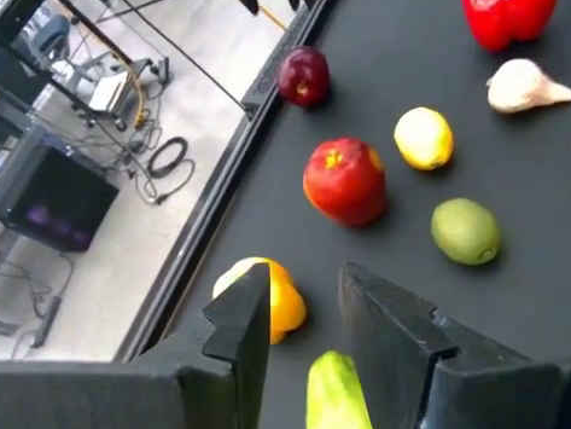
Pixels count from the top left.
(1) The spot at (337, 393) or the spot at pixel (80, 96): which one is farther away from the camera?
Solution: spot at pixel (80, 96)
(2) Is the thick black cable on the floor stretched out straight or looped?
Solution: The thick black cable on the floor is looped into a coil.
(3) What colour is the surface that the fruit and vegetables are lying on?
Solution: The surface is dark grey, almost black.
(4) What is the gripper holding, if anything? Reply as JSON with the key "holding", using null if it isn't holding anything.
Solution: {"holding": null}
(5) depth from camera for the spot at pixel (347, 177)
[feet]
Solution: 1.1
